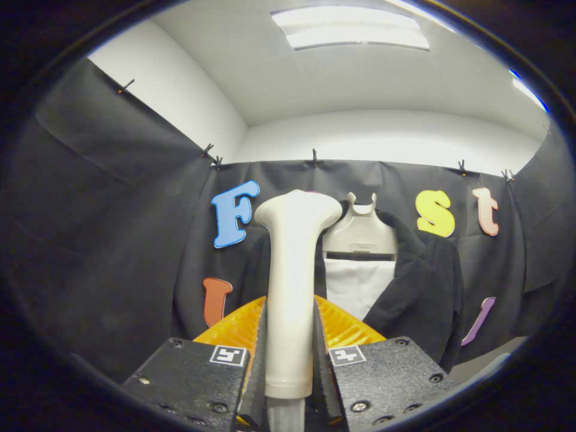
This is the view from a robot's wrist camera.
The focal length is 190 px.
Say how far the surface at (x=371, y=219) is from the surface at (x=344, y=175). Taking depth into account, the surface at (x=371, y=219) and the surface at (x=344, y=175) are 630 millimeters apart.
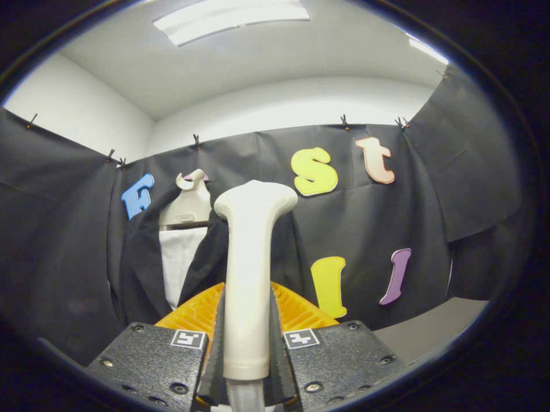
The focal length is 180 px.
Say how far the surface at (x=111, y=141) is from the surface at (x=218, y=122). Taking depth into account, the surface at (x=111, y=141) and the surface at (x=218, y=122) are 1056 millimeters apart.
